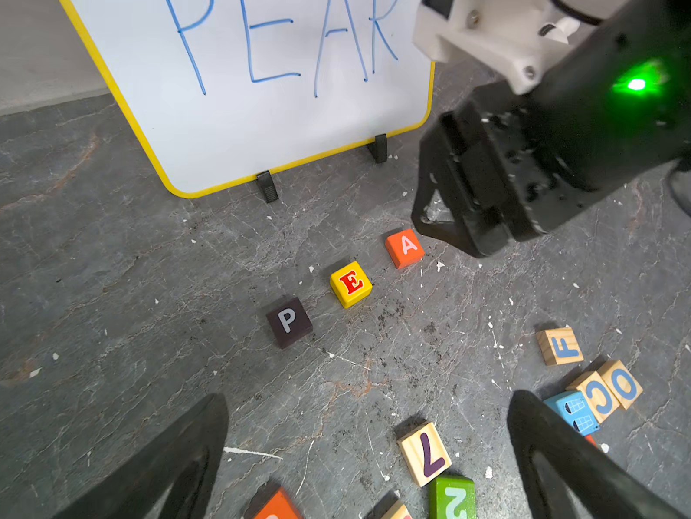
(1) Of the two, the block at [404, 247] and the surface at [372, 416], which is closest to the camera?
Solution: surface at [372, 416]
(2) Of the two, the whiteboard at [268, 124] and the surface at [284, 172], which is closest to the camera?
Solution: whiteboard at [268, 124]
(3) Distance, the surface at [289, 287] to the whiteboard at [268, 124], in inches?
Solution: 5.7
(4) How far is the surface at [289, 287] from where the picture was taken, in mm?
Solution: 278
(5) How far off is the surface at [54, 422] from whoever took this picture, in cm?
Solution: 22.7
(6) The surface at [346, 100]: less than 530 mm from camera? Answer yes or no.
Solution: yes
